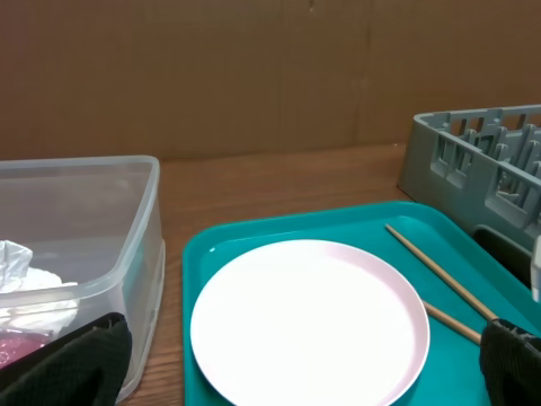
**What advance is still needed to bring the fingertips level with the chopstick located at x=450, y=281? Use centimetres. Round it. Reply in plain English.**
I'd say 22cm.

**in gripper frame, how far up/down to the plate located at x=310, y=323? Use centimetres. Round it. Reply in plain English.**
It's 15cm down.

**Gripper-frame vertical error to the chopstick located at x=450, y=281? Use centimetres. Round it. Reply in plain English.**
The gripper should go 15cm down.

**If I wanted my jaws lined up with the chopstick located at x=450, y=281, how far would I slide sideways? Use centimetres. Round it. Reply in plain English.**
Probably 14cm right.

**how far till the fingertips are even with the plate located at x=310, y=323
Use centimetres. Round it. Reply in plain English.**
It's 16cm.

